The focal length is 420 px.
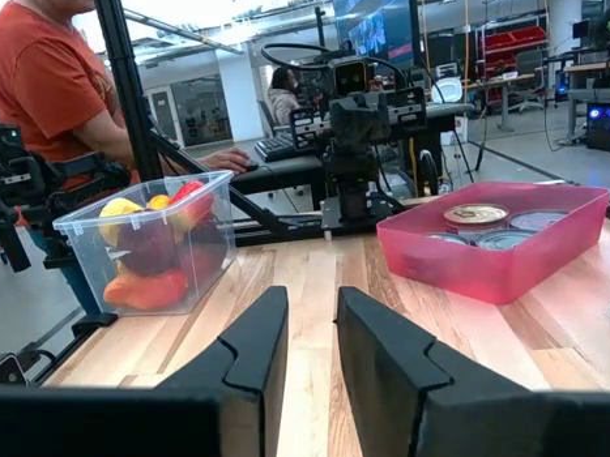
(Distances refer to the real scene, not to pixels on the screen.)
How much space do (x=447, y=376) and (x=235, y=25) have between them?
17.623 feet

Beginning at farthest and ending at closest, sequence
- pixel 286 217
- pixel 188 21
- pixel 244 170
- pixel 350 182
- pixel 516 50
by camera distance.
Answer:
pixel 516 50
pixel 188 21
pixel 244 170
pixel 286 217
pixel 350 182

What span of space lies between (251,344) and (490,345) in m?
0.39

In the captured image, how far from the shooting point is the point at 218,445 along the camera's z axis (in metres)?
0.04

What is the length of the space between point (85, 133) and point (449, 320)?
841mm

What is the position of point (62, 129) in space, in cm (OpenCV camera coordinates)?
(-53.2, -21.6, 88.8)

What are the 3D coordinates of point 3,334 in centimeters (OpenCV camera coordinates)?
(-181.5, 64.1, 239.9)

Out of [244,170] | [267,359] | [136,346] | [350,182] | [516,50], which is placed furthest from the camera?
[516,50]

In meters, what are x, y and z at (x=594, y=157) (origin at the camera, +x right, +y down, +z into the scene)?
(2.790, -0.686, 4.313)

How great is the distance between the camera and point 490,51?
5.36 m

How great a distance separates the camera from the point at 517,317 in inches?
17.56

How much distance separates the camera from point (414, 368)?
6.6cm

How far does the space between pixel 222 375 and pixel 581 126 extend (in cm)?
611.0

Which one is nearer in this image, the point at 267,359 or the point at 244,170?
the point at 267,359

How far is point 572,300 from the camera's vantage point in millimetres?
461

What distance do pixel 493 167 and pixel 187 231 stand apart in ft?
14.67

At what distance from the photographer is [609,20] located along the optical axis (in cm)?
458.7

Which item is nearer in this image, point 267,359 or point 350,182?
point 267,359

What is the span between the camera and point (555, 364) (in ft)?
1.22

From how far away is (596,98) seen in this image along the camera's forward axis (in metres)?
4.58

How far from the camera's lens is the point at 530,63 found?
17.457ft

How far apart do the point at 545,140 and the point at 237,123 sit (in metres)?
3.67

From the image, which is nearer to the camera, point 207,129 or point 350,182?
point 350,182
